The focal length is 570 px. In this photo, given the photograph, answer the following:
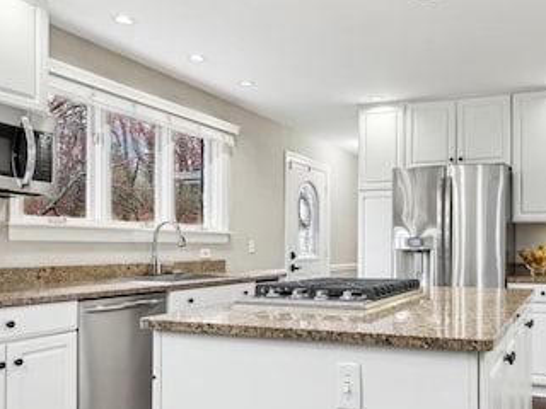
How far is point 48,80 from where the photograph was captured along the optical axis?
11.3ft

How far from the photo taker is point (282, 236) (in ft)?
19.2

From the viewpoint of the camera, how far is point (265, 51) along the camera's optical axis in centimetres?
388

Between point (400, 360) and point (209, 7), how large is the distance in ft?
8.01

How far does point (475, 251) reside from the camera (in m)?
4.19

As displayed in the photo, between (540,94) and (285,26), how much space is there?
2195 mm

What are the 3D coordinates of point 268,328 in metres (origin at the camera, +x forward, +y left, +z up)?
(1.55, 0.01, -0.34)

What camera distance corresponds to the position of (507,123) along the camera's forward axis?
4.42 metres

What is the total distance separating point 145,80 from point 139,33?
64 centimetres

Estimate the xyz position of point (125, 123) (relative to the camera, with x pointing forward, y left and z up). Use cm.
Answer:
(425, 100, 55)

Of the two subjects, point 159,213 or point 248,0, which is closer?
point 248,0

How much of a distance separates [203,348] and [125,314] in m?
1.58

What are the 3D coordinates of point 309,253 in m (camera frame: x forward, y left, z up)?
(6.42, -0.43, -0.56)

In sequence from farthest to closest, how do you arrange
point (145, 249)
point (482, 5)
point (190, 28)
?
1. point (145, 249)
2. point (190, 28)
3. point (482, 5)

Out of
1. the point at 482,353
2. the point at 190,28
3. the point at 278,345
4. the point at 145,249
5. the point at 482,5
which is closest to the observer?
the point at 482,353

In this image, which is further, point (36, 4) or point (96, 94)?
point (96, 94)

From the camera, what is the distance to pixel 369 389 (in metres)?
1.44

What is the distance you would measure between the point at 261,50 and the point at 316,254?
315 cm

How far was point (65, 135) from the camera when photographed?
3.83 m

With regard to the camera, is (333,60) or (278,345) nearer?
(278,345)

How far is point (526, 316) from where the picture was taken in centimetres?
229

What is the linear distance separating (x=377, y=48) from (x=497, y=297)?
2000mm

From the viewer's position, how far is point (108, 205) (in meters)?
3.99
